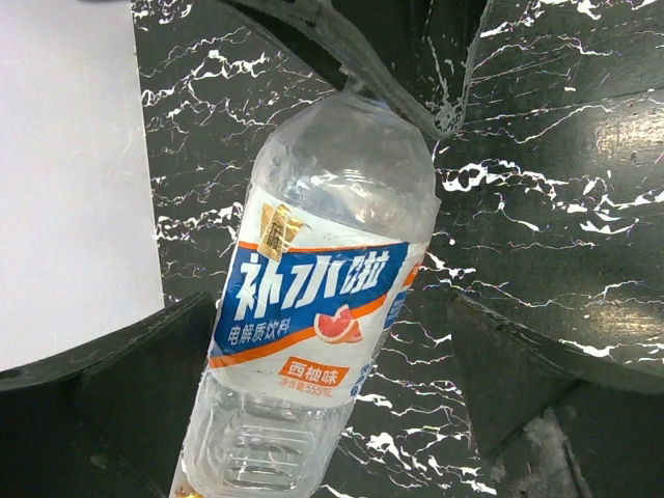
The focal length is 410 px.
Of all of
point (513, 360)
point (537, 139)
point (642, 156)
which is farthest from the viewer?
point (537, 139)

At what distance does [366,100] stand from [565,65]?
299 millimetres

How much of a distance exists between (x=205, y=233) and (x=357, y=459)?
14.97 inches

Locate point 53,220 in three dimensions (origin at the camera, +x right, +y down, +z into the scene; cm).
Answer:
(-39.1, -4.5, 55.9)

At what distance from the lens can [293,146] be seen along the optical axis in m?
0.121

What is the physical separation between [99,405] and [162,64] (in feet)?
2.207

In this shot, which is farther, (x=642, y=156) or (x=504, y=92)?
(x=504, y=92)

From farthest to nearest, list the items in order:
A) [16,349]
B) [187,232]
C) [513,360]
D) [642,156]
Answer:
[187,232], [16,349], [642,156], [513,360]

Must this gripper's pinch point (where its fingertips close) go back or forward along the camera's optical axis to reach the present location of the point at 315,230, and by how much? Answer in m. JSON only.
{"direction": "back", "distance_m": 0.030}

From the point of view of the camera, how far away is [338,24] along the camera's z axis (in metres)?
0.088

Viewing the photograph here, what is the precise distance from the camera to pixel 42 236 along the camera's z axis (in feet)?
1.798

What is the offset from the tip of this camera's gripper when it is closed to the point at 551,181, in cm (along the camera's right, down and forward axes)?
(19.2, -8.2, 20.1)

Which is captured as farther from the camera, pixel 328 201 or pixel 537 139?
pixel 537 139

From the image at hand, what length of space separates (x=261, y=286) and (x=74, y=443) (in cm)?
6.4

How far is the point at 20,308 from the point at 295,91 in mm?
454

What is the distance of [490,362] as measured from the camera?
0.363 feet

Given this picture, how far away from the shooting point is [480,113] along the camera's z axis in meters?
0.375

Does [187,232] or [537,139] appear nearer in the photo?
[537,139]

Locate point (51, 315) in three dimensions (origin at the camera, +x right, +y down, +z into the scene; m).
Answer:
(-0.391, 0.088, 0.554)

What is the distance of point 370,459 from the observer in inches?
19.33

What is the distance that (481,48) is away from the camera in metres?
0.368

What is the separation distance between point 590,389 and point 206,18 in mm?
644

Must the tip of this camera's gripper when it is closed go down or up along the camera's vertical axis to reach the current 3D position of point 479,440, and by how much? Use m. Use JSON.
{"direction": "down", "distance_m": 0.036}

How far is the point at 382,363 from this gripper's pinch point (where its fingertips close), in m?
0.341

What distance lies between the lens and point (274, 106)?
1.677 ft

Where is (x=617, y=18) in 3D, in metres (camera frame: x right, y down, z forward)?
(0.222, -0.183, 0.312)

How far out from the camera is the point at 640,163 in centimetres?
31.5
